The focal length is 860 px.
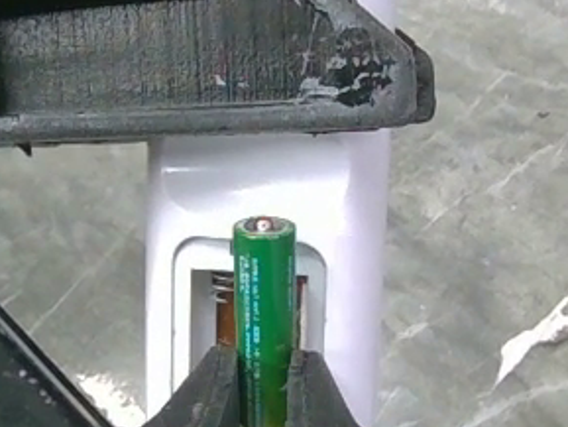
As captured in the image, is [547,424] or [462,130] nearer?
[547,424]

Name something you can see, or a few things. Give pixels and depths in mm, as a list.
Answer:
- green battery (264, 311): 138 mm

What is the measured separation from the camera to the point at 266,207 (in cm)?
15.1

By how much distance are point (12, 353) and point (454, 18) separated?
0.208m

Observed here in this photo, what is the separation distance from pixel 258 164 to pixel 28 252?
0.213m

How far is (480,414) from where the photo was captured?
273 millimetres

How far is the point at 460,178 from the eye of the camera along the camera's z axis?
297 millimetres

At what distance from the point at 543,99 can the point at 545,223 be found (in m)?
0.045

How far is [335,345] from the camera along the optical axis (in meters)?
0.152

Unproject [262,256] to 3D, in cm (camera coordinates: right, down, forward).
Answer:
(-0.3, 0.7, 13.7)

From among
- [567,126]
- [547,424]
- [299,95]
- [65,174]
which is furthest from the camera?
[65,174]

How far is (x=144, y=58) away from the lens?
0.459 ft

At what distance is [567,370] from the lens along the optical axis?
0.269 meters

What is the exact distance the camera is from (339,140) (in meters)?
0.148

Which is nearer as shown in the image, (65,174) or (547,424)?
(547,424)

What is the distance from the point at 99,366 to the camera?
31.6 cm

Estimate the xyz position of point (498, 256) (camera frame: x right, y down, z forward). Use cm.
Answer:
(7.2, 1.5, 28.6)

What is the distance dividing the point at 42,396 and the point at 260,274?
0.209 metres
